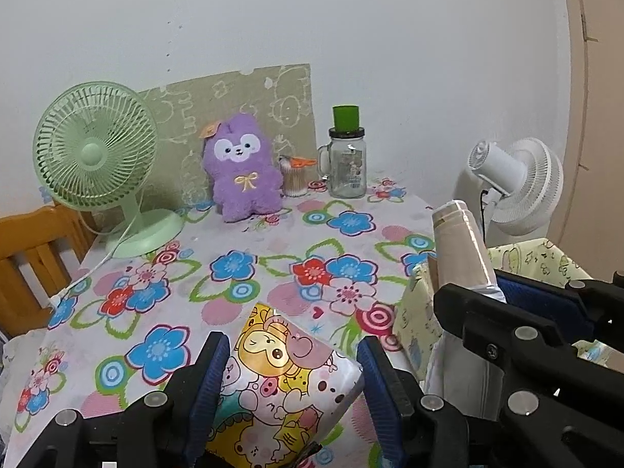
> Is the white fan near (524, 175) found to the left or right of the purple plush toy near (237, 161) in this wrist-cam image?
right
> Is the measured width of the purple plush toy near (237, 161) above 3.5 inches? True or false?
true
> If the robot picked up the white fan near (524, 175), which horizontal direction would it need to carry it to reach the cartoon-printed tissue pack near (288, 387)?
left
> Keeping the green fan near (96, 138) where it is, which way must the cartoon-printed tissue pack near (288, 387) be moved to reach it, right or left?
left
